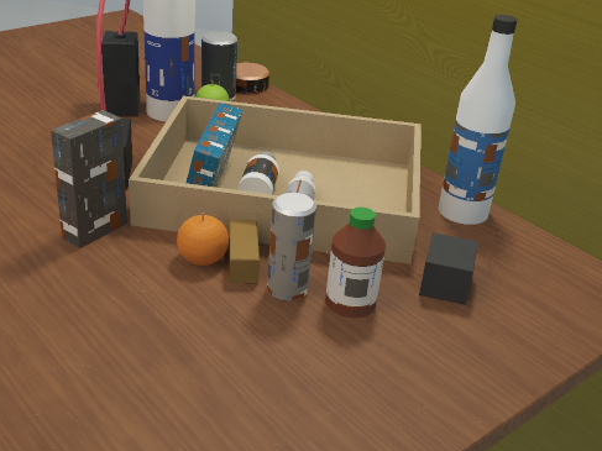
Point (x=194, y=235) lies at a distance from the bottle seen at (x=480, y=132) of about 0.4 metres.
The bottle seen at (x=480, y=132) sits 1.1 metres from the camera.
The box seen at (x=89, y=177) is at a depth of 1.0 metres.
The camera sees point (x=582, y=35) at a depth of 1.4 metres.
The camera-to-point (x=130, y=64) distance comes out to 1.4 metres.
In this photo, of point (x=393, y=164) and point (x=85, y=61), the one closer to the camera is point (x=393, y=164).
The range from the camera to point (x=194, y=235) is 1.0 metres.
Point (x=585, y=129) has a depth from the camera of 1.5 metres.
